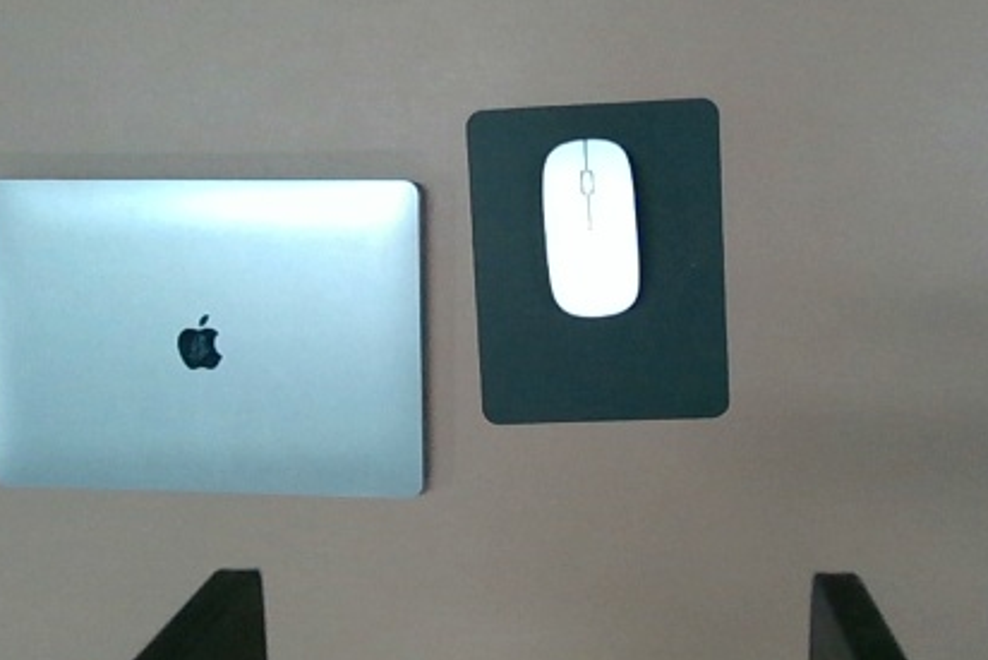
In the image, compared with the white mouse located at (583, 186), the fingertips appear lower.
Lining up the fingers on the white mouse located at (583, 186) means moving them 0.2 cm right and 7.7 cm up.
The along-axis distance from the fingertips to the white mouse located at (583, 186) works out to 44.2 cm.
